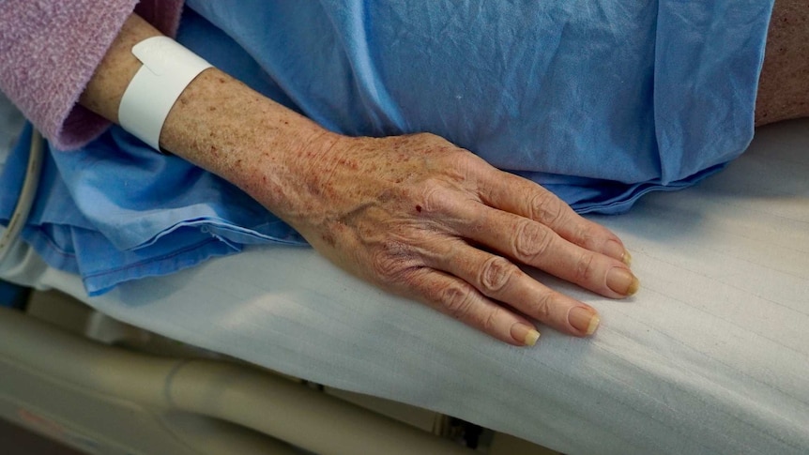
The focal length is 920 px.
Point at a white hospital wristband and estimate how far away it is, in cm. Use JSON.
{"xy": [157, 86], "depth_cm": 46.8}
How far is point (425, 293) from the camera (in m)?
0.434
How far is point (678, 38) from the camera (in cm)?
40.3
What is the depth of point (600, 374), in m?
0.407
